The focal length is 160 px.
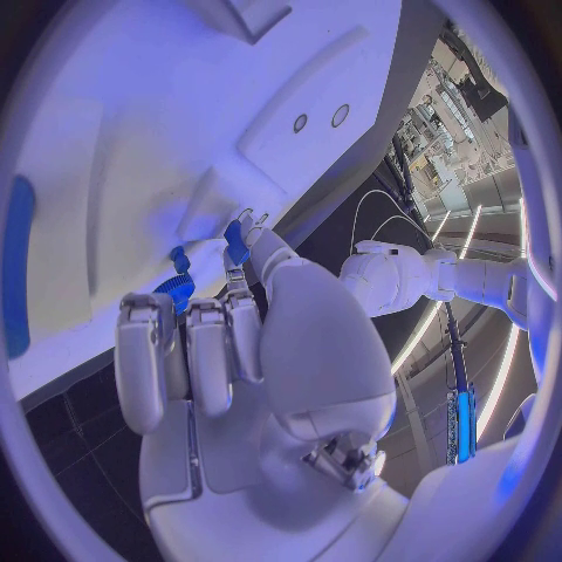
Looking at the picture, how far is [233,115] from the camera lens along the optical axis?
0.214 feet

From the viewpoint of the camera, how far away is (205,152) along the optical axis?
0.240ft

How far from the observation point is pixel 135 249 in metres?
0.081

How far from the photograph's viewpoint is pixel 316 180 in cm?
21.3

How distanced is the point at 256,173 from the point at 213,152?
4.8 cm

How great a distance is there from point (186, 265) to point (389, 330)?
1.307 metres

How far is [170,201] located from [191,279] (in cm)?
10.6

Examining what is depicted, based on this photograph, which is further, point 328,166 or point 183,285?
point 328,166

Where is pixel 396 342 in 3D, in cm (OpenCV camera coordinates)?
(95.5, 38.9, 100.0)

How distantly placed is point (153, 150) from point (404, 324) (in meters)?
1.485

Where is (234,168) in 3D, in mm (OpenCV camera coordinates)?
(-29, -63, 97)

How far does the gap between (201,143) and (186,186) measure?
0.081 feet

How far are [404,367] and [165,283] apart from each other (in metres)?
3.035

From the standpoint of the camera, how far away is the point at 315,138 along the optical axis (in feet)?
0.386

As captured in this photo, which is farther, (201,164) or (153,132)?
(201,164)

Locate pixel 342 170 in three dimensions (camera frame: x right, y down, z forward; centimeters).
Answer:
(12.4, -16.5, 25.0)

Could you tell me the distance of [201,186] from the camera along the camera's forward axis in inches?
3.54

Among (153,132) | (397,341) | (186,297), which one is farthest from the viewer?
(397,341)

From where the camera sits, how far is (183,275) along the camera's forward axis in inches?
6.21

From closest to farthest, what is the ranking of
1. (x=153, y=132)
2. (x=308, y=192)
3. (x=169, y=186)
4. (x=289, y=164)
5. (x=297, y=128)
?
(x=153, y=132), (x=169, y=186), (x=297, y=128), (x=289, y=164), (x=308, y=192)

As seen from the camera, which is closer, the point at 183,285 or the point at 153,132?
the point at 153,132

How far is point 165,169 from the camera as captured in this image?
0.204ft

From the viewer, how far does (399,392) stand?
1.755m
